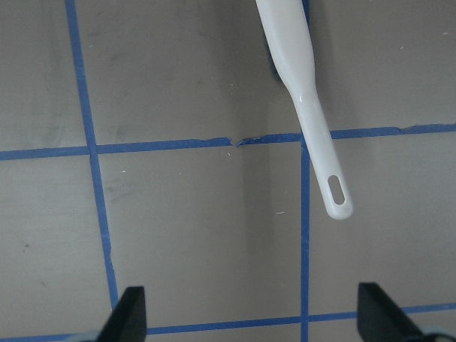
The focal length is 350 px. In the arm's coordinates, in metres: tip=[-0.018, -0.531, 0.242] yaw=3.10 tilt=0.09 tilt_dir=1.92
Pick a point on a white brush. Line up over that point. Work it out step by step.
White brush: pixel (279, 4)
Going straight down, the gripper lands at: (227, 179)
Offset right in the image ≈ 0.047 m
Offset up in the image ≈ 0.172 m
Image right, in the arm's axes = (cos(yaw), sin(yaw)) = (cos(3.10), sin(3.10)) = (-0.999, 0.042)
Image up, in the arm's axes = (-sin(yaw), cos(yaw)) = (-0.042, -0.999)
Move = offset right × image right + offset up × image up = 0.047 × (-0.999, 0.042) + 0.172 × (-0.042, -0.999) = (-0.054, -0.170) m
New position = tip + move = (-0.018, -0.531) + (-0.054, -0.170) = (-0.072, -0.701) m
Distance to move = √((-0.054)² + (-0.170)²) = 0.178 m
Lined up to begin with (within 0.02 m)? 0.178 ≥ 0.02, so no
